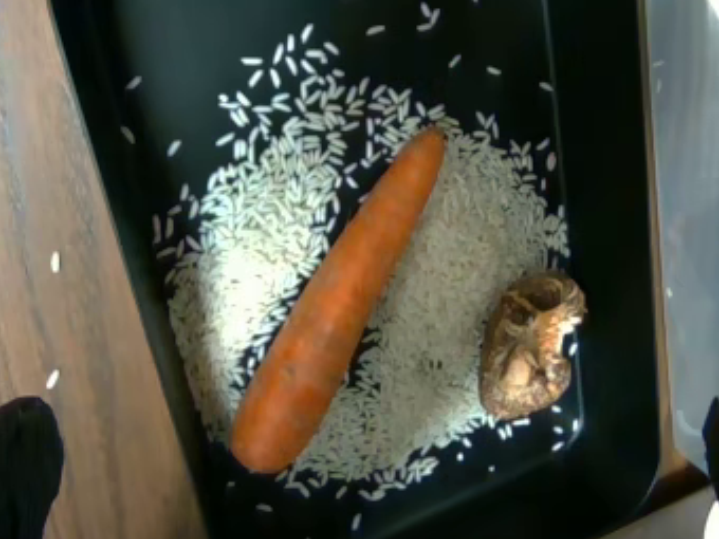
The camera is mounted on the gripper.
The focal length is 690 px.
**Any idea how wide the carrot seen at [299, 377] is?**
23 millimetres

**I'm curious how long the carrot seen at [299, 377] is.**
132 millimetres

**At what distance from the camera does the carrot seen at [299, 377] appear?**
234 millimetres

